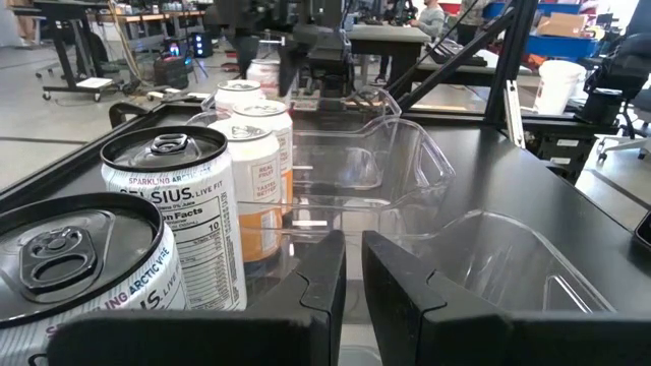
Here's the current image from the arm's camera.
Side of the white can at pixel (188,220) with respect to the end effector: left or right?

left

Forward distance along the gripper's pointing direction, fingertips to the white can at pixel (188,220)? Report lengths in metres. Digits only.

0.037

